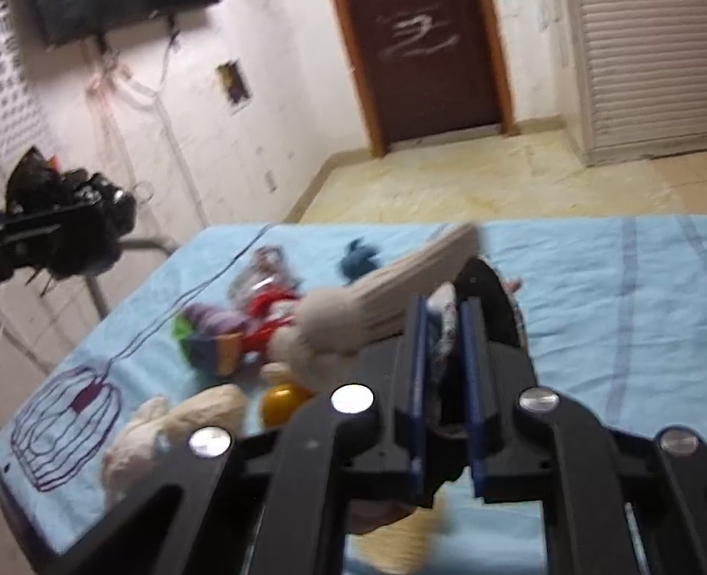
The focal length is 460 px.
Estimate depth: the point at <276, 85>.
~2.20m

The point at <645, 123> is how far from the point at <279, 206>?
~1.80m

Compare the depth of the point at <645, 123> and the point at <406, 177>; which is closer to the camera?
the point at <645, 123>

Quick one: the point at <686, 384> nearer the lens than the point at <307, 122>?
yes

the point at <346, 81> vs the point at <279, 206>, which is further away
the point at <346, 81>

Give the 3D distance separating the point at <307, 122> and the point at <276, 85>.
~0.40m

